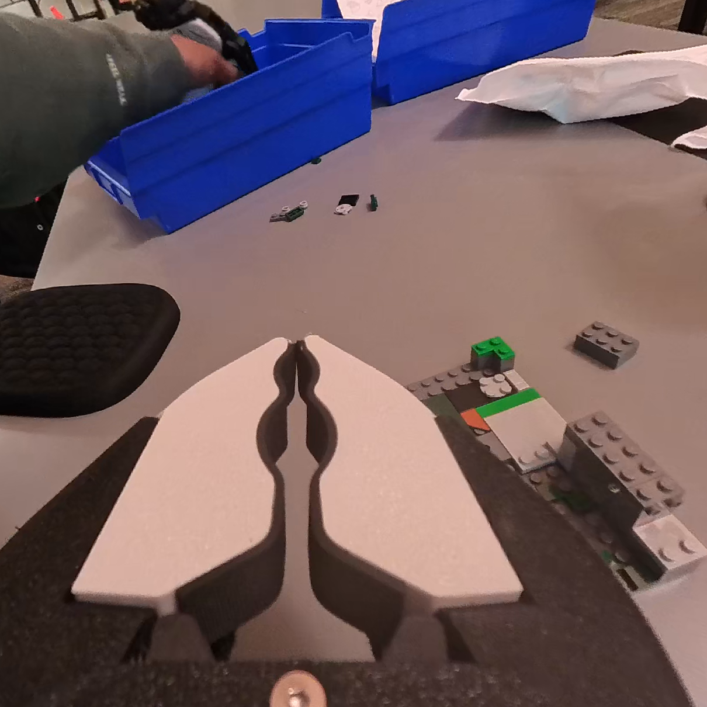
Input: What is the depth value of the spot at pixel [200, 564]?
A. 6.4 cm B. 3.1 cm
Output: A
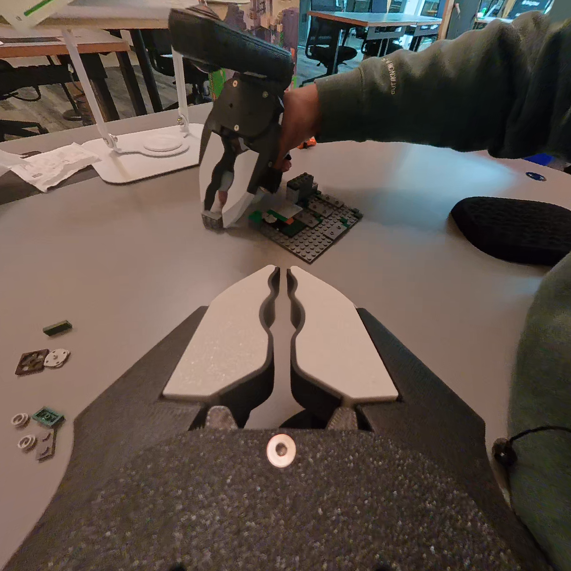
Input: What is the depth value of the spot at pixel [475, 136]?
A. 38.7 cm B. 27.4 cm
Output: B
